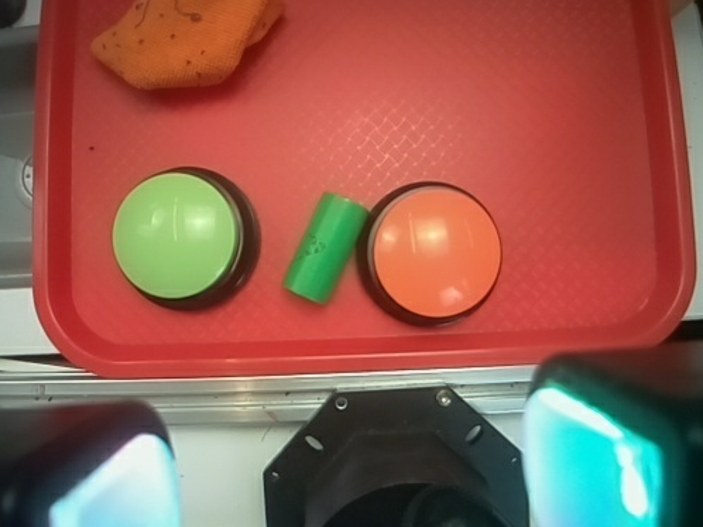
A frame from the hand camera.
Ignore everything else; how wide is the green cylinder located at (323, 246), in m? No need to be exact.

Roughly 0.03 metres.

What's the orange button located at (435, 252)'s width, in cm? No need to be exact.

Roughly 7 centimetres.

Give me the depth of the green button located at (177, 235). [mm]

Roughly 253 millimetres.

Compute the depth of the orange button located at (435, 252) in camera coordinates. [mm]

Roughly 256 millimetres.

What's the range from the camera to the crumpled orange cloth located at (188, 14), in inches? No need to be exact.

Roughly 10 inches.

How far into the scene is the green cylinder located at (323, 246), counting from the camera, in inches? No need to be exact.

Roughly 10 inches.

